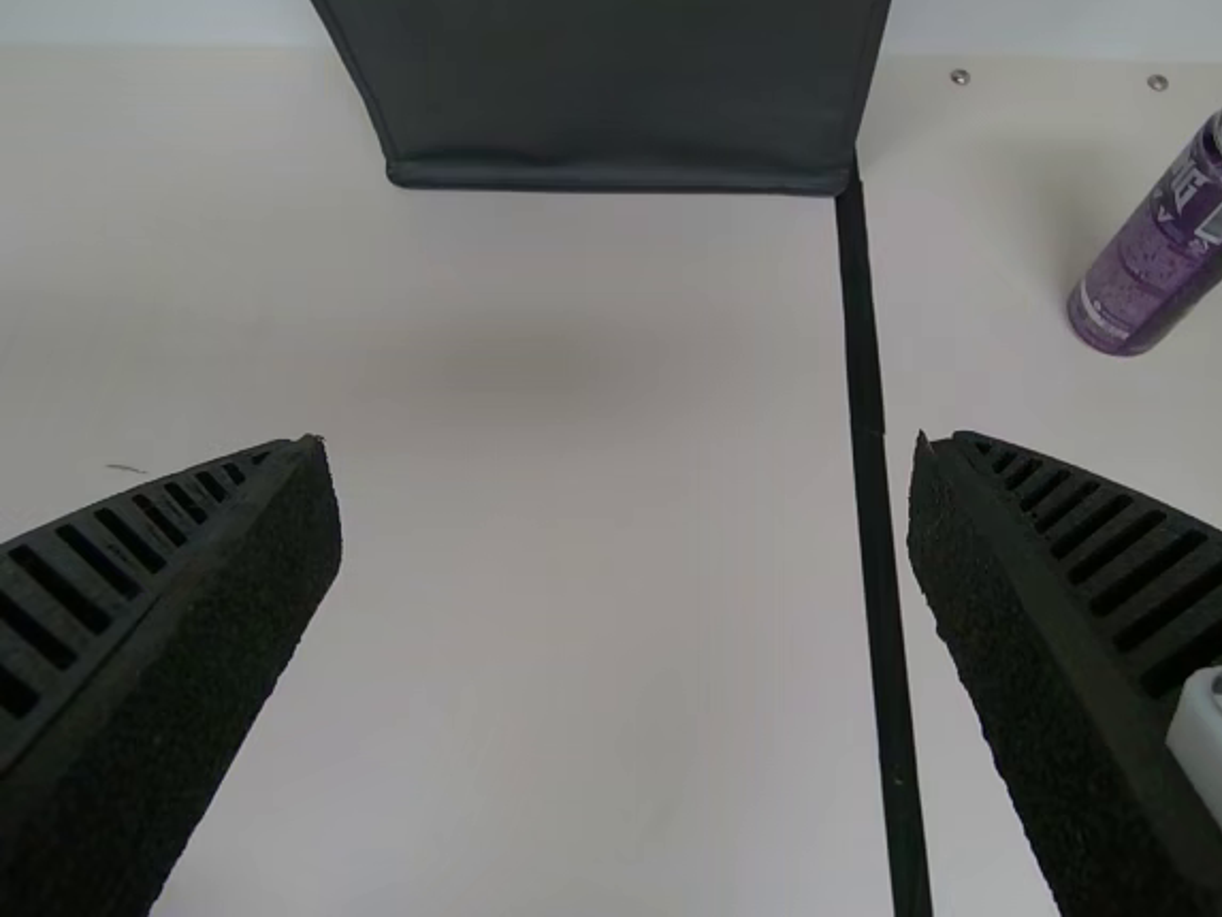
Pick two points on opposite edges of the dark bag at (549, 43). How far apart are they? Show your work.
Physical size ≈ 29.1 cm
Edges: (335, 43), (877, 43)
Size in the image = 877 − 335 = 542 px
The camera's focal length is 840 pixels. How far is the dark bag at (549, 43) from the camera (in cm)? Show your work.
Distance from the camera = focal length × physical size / size in the image = 840 × 29.1 / 542 = 45.1 cm
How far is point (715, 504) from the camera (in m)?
0.45
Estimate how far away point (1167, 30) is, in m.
0.58
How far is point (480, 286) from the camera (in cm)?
50.9
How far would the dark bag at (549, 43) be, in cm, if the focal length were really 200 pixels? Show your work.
Distance from the camera = focal length × physical size / size in the image = 200 × 29.1 / 542 = 10.7 cm
